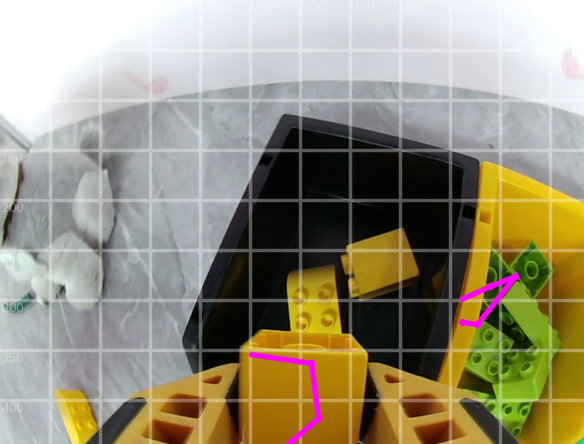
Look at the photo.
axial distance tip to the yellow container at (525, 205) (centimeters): 7.4
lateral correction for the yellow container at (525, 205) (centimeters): 13.1 right
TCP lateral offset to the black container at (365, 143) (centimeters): 3.4 right
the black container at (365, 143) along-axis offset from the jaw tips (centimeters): 10.6
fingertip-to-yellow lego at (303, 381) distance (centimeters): 3.0
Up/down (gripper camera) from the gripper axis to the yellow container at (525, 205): up
